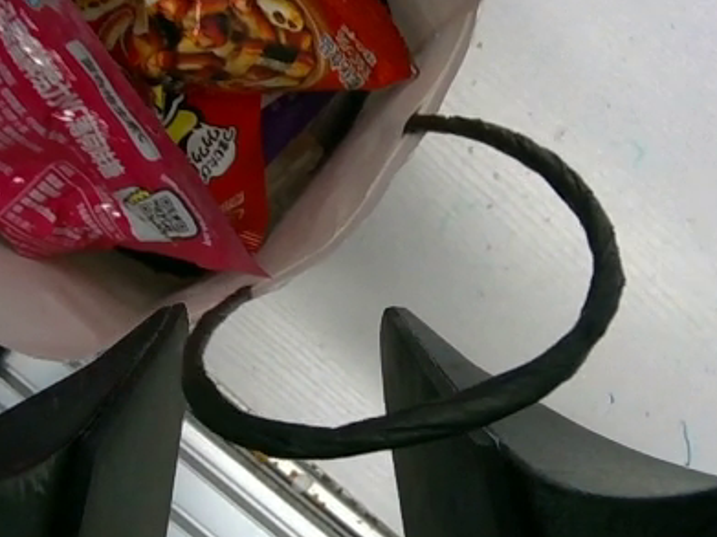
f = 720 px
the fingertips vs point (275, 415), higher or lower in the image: higher
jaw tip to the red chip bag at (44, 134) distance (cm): 7.3
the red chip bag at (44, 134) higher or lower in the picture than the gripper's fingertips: higher
